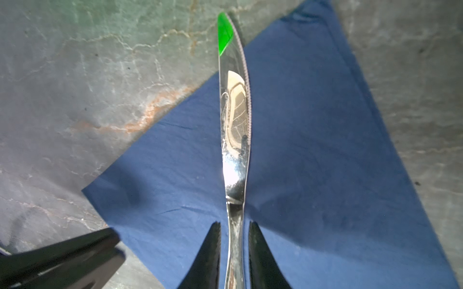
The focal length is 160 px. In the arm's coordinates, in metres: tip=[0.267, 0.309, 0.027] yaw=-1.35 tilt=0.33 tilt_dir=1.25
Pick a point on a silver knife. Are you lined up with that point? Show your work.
Silver knife: at (235, 140)
Spot straight below the gripper: (236, 220)
Gap right in the image ≈ 0.000 m
Gap up in the image ≈ 0.049 m
Image right, in the arm's axes = (cos(yaw), sin(yaw)) = (cos(-1.35), sin(-1.35)) = (0.219, -0.976)
Image up, in the arm's axes = (-sin(yaw), cos(yaw)) = (0.976, 0.219)
Move = gap right · image right + gap up · image up = 0.000 · (0.219, -0.976) + 0.049 · (0.976, 0.219) = (0.048, 0.011) m
Goal = tip + move = (0.267, 0.309) + (0.048, 0.011) = (0.315, 0.320) m
Length of the move = √(0.048² + 0.011²) = 0.049 m
Lined up (within 0.02 m)? 0.049 ≥ 0.02, so no
